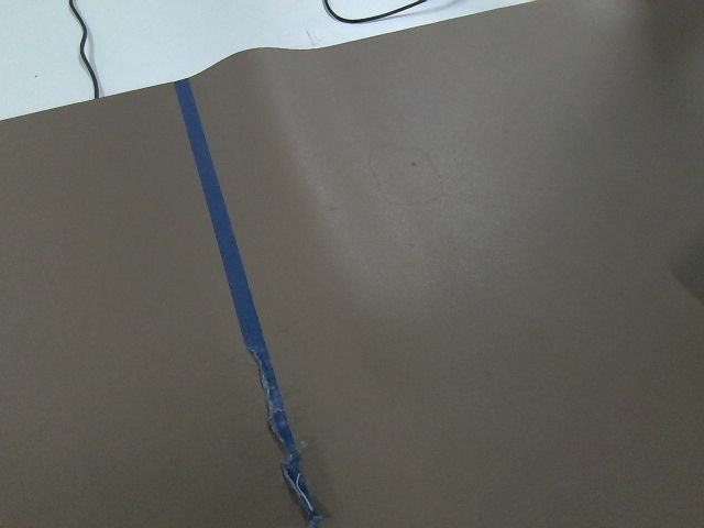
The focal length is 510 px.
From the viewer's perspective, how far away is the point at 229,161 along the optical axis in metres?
0.315

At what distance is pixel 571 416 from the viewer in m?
0.247

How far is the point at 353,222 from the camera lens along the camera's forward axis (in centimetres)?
29.6

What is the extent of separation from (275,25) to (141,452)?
17.68 inches

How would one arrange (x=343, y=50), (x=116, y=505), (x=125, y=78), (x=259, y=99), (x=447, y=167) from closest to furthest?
1. (x=116, y=505)
2. (x=447, y=167)
3. (x=259, y=99)
4. (x=343, y=50)
5. (x=125, y=78)

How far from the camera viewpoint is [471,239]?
0.293 m

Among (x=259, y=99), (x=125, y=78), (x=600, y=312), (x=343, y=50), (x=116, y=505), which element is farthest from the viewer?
(x=125, y=78)

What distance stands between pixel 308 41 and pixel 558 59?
0.263 metres

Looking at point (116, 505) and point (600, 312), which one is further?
point (600, 312)

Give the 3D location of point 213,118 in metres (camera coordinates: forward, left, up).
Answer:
(0.330, 0.089, 0.096)

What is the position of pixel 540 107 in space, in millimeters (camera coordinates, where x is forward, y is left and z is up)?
(342, -126, 107)

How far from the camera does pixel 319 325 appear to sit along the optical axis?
26.7 cm

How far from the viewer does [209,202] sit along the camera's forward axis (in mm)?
300

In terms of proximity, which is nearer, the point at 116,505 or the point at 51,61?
the point at 116,505

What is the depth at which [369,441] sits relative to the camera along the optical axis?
0.240 m

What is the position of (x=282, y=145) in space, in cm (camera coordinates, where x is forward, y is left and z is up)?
(32.1, 4.4, 7.6)

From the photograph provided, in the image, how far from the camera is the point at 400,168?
1.034 feet

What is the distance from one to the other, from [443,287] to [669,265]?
129mm

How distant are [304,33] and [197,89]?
0.757ft

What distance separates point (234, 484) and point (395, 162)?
0.661 ft

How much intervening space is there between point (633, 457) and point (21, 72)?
1.919 feet

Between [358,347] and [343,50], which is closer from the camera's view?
[358,347]

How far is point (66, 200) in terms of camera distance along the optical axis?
0.983 ft
